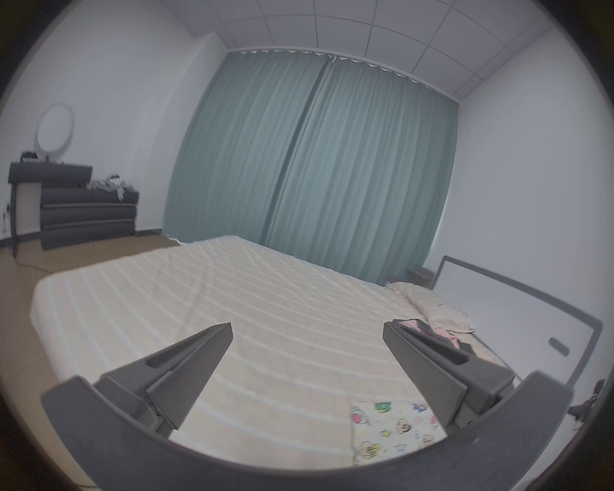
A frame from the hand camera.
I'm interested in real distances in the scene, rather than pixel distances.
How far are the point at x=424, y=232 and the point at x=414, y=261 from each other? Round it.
34 centimetres
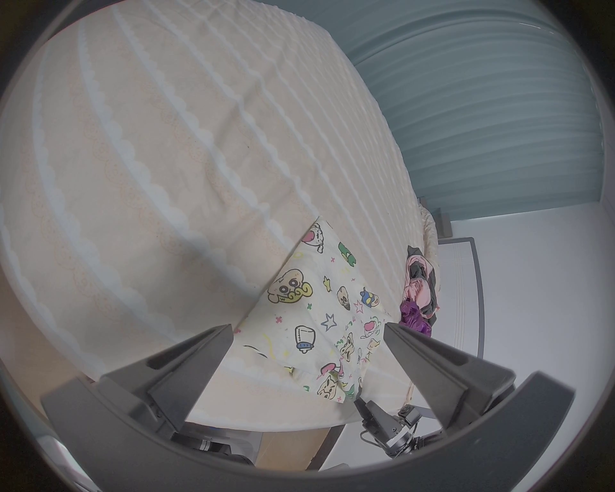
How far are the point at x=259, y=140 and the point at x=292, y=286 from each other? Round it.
19 centimetres
